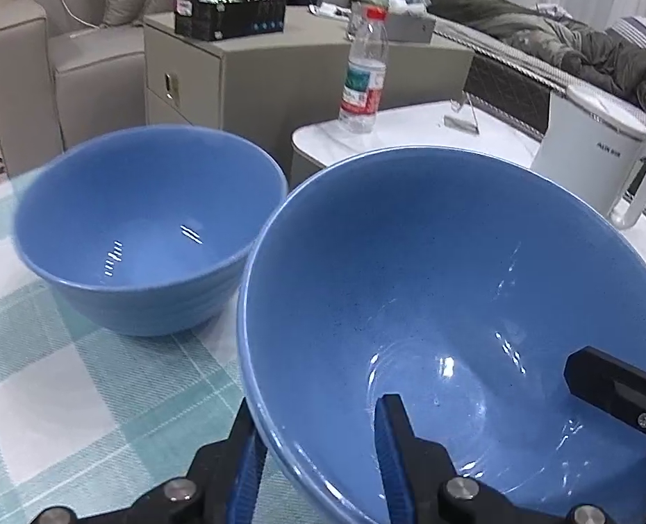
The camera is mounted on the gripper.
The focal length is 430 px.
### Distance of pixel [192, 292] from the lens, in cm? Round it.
20 centimetres

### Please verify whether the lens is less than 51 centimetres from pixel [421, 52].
No

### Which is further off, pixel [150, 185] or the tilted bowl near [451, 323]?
Pixel [150, 185]

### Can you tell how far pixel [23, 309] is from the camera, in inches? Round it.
10 inches

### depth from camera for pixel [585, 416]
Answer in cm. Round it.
15 centimetres

